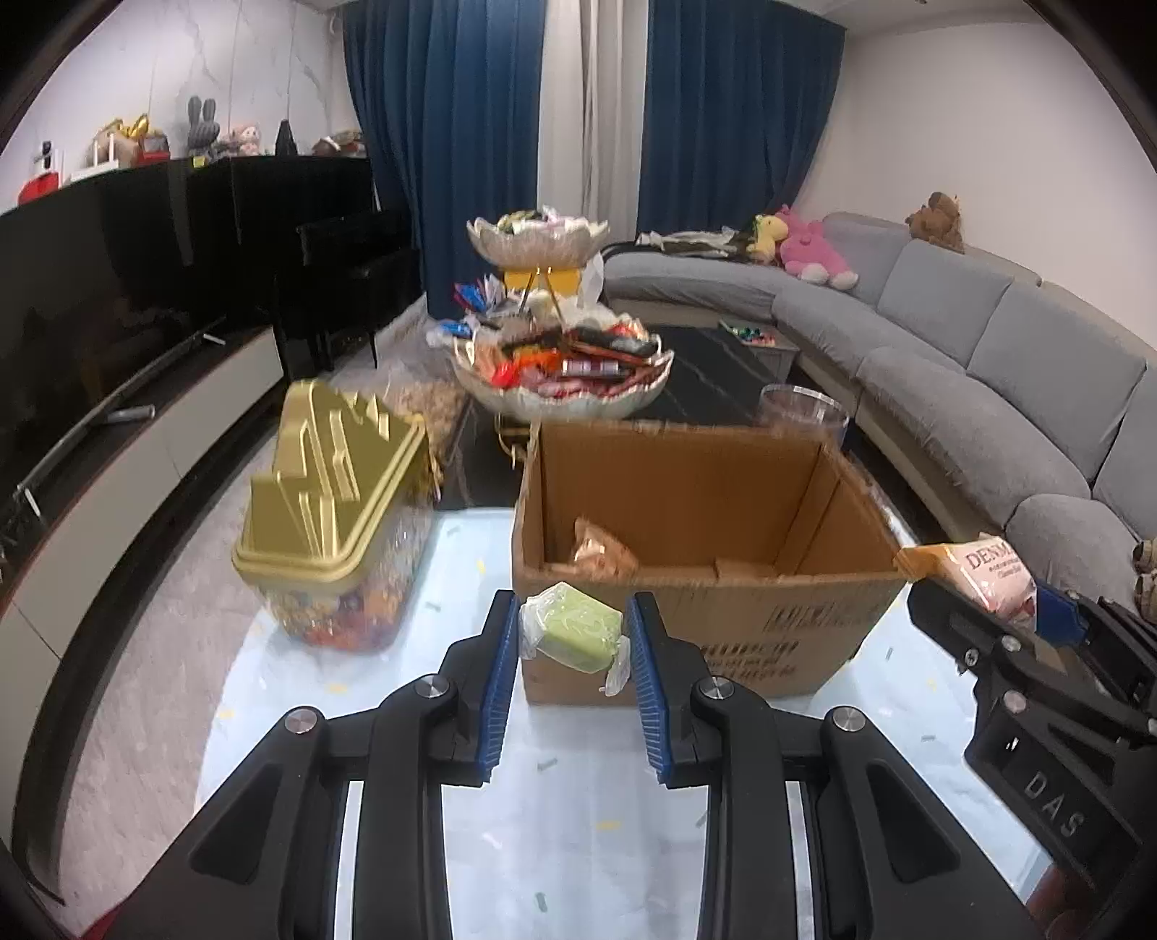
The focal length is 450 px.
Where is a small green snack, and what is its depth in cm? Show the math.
Position in the image: (576, 629)
Edges: (521, 615), (619, 639)
Size in the image = √((619 − 521)² + (639 − 615)²) = 101 px
Actual size ≈ 2.7 cm
Distance from the camera = focal length × actual size ÷ size in the image = 450 × 2.7 ÷ 101 = 12.0 cm
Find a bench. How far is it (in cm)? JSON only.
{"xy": [581, 829], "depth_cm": 22.5}
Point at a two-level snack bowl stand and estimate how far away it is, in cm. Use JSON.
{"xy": [561, 367], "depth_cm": 50.3}
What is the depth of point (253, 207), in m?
1.127
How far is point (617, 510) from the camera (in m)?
0.364
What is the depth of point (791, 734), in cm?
6.7
